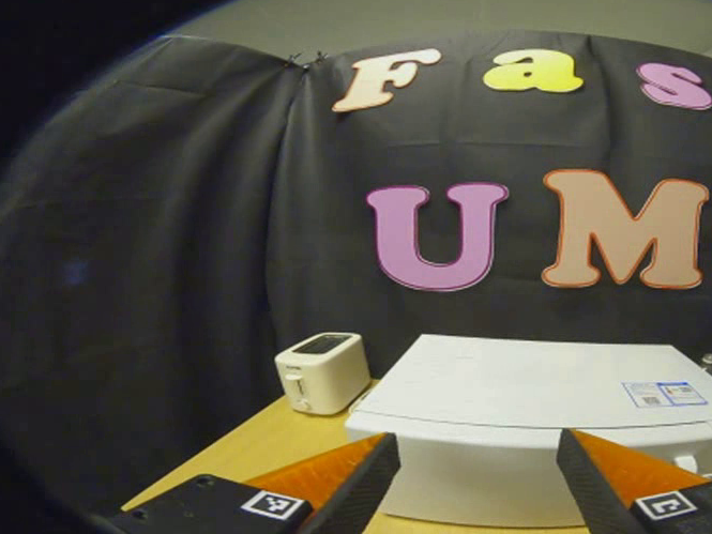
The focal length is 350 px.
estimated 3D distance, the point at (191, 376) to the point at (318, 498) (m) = 0.799
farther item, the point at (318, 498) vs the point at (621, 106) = point at (621, 106)
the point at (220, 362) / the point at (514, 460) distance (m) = 0.776
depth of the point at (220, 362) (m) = 0.816
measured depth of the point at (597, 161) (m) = 0.497
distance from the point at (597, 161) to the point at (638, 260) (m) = 0.233
